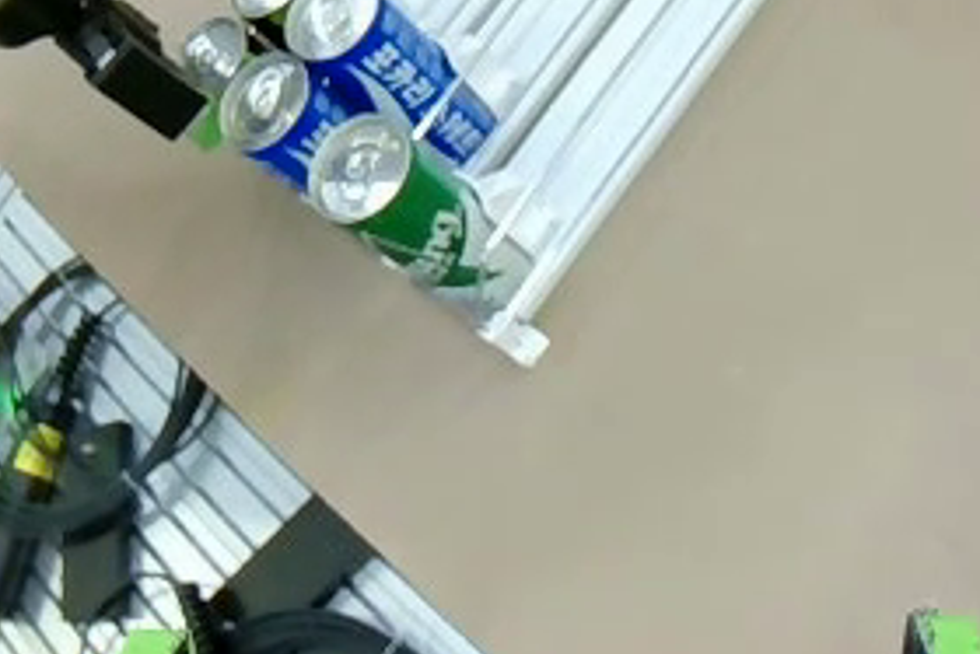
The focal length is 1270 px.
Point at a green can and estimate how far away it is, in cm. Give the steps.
Location: (379, 183)
Opposite edges: (381, 253), (455, 173)
Apparent span = √((455 - 381)² + (253 - 173)²) = 109 px
Physical span ≈ 4.9 cm
Distance = focal length · physical span / apparent span = 1270 · 4.9 / 109 = 57.1 cm
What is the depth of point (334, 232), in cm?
73.1
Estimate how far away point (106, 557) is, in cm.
88.3
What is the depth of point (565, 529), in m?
0.610
